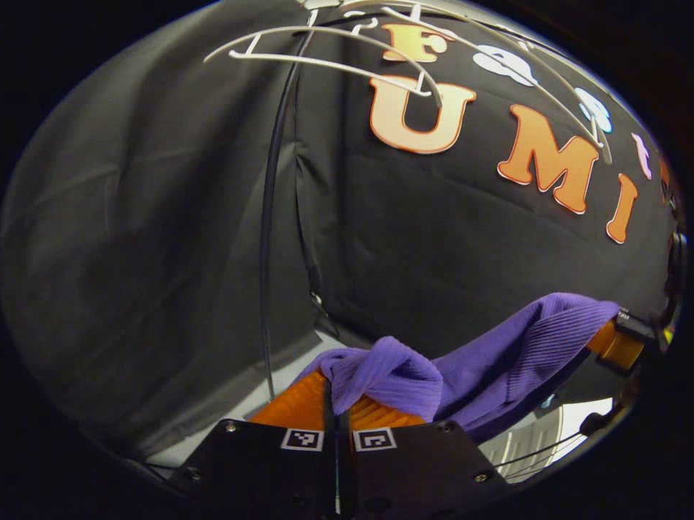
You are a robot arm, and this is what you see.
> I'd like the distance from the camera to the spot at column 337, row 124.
69.1 cm.
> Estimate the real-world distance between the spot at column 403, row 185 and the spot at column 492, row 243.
40.0 cm.
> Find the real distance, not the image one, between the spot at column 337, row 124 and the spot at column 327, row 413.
87.3 cm.
